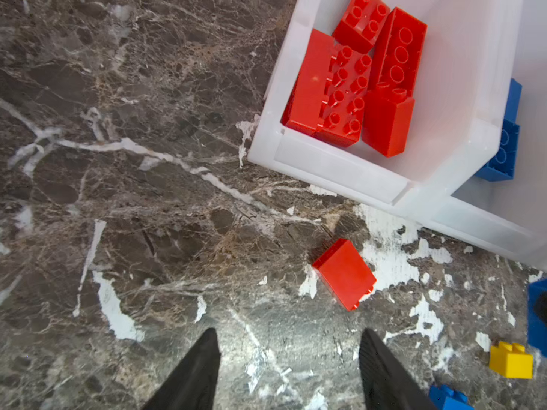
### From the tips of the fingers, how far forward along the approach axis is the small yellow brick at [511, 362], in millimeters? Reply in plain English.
Depth-wise, along the approach, the small yellow brick at [511, 362] lies in front of the fingers by 75mm.

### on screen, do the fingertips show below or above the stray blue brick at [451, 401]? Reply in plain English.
The fingertips appear above the stray blue brick at [451, 401] in the image.

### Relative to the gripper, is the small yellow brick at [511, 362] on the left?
no

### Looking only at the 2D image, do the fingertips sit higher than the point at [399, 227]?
No.

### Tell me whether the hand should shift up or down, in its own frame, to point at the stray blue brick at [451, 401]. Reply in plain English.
In the gripper's frame, pointing straight at the stray blue brick at [451, 401] requires the gripper to move down.

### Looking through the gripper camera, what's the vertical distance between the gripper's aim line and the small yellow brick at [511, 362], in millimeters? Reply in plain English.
The vertical component of the small yellow brick at [511, 362]'s offset from the gripper axis, in the wrist image, is 133mm down.

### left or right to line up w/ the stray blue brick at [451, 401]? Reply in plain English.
Aligning the TCP with the stray blue brick at [451, 401] requires a shift to the right.

